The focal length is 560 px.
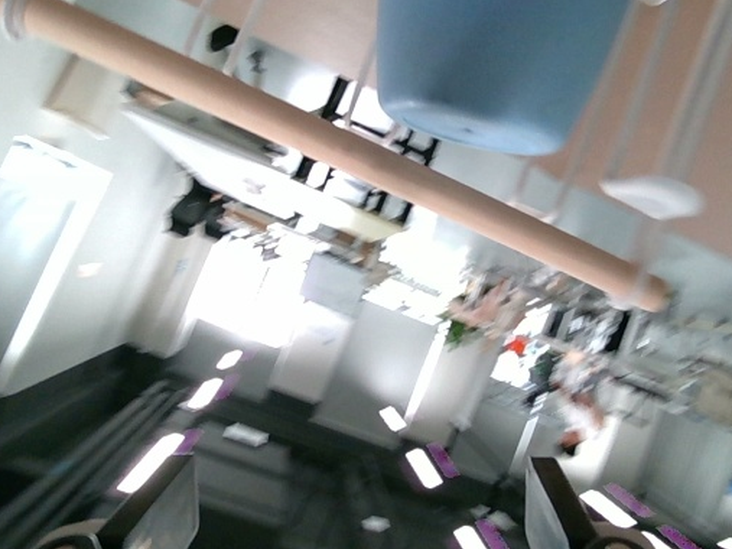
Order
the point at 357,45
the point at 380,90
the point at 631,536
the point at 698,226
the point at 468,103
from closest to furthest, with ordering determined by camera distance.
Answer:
the point at 631,536 → the point at 468,103 → the point at 380,90 → the point at 357,45 → the point at 698,226

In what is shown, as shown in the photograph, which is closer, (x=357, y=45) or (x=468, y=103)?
(x=468, y=103)

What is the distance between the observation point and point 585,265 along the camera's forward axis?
19.6 centimetres

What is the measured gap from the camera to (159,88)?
18.0cm

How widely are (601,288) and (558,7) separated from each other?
0.099 metres

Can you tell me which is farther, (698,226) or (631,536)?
(698,226)

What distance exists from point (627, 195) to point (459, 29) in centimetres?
6.7

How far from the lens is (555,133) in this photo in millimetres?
162

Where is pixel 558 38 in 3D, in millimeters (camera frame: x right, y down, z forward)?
(55, -67, 153)

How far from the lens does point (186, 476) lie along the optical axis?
148mm

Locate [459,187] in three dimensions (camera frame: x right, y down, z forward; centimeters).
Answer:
(3.2, -3.0, 19.0)

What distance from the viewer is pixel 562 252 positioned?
19.5 cm

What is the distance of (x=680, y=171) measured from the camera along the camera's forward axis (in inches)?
6.60

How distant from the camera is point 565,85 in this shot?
0.518 feet

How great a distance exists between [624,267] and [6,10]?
215 mm

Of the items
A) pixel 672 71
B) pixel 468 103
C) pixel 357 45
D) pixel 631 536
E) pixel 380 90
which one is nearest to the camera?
pixel 631 536

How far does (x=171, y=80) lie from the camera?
17.7cm

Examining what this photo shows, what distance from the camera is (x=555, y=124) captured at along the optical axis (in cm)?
16.1

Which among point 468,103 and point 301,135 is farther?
point 301,135

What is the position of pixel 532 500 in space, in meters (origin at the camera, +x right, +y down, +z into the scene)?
(0.042, 0.057, 0.141)

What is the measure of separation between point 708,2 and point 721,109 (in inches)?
4.49

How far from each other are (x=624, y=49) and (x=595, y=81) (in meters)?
0.211
